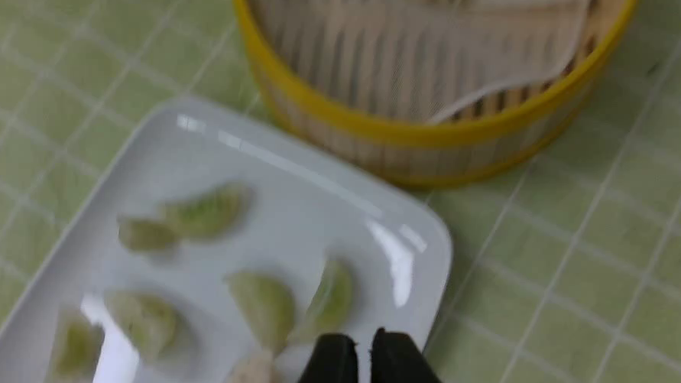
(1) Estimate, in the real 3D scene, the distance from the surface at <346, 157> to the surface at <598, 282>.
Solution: 16.8 cm
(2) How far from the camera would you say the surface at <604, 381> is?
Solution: 39.6 cm
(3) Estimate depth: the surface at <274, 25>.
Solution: 41.8 cm
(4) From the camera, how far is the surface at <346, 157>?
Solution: 42.3 cm
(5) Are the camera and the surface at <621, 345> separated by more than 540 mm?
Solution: no
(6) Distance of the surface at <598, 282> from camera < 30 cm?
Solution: no
